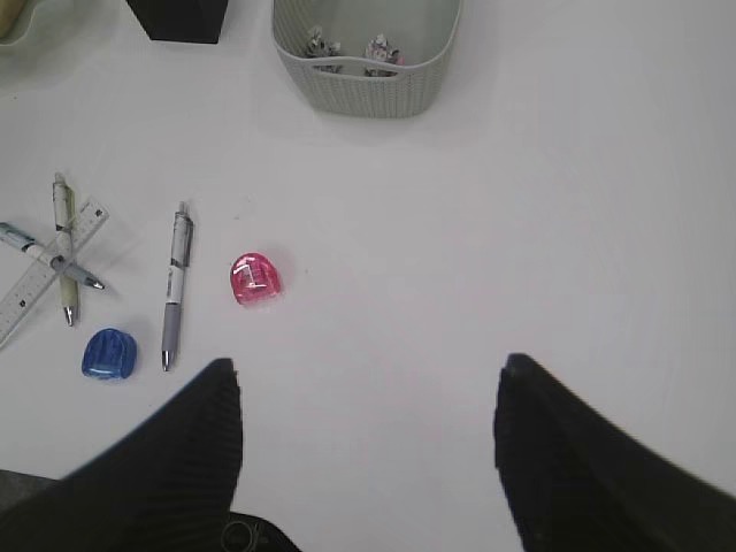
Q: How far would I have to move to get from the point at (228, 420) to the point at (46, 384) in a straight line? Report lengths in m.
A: 0.440 metres
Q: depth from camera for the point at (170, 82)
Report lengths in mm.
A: 563 millimetres
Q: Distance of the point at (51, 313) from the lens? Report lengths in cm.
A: 49.0 centimetres
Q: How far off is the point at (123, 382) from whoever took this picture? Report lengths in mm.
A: 465 millimetres
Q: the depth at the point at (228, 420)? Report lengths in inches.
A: 4.3 inches
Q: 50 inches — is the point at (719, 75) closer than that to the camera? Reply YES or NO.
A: YES
